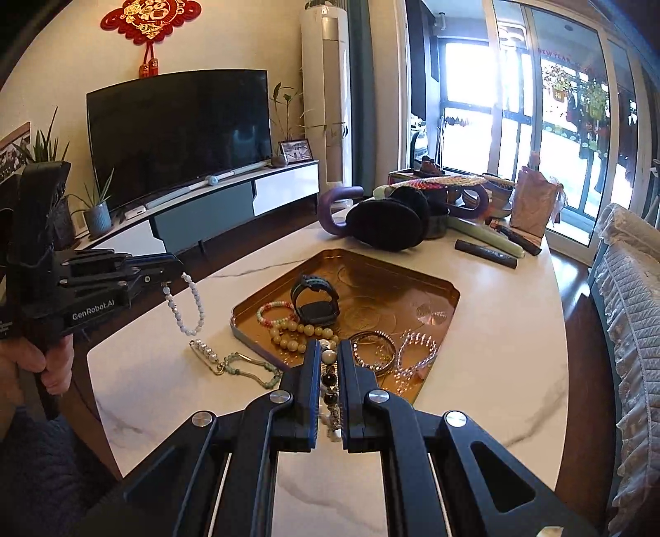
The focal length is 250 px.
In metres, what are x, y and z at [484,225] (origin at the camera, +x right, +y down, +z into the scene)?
(0.429, -0.153, 0.595)

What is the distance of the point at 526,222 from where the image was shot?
1.918ft

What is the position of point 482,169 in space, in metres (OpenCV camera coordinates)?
(2.057, -1.490, 2.717)

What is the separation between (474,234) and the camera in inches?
21.38

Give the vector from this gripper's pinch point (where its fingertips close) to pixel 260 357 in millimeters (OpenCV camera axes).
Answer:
(-81, 54, 155)

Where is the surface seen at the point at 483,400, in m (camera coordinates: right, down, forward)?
(0.168, 0.130, 0.215)

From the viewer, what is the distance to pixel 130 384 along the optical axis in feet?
0.754

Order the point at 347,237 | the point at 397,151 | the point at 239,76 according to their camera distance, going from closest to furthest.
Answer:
the point at 347,237 < the point at 239,76 < the point at 397,151

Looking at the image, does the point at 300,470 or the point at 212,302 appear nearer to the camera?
the point at 300,470

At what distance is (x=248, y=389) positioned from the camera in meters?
0.245

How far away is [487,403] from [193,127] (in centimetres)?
152.1

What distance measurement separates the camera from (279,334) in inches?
11.99

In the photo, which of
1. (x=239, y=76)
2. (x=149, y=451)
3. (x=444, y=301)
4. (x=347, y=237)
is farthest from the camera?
(x=239, y=76)

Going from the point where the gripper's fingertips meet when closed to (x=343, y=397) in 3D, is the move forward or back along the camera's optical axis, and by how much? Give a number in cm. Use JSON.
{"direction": "back", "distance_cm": 5.3}

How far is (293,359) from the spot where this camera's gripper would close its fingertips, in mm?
166

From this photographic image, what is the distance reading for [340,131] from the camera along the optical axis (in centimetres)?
162.3

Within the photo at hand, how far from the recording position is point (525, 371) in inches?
9.23

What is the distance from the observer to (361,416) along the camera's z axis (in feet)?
0.220

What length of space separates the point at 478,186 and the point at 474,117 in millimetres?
3132

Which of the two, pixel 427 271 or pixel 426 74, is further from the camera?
pixel 426 74

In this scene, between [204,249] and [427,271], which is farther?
[204,249]

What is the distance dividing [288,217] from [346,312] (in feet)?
5.150

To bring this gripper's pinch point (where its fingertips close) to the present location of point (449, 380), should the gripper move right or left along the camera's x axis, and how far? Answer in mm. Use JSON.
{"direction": "right", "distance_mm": 133}

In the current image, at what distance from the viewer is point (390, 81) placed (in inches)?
62.27

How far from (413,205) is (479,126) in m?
3.309

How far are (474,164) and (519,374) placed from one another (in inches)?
137.49

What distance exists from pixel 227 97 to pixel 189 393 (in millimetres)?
1495
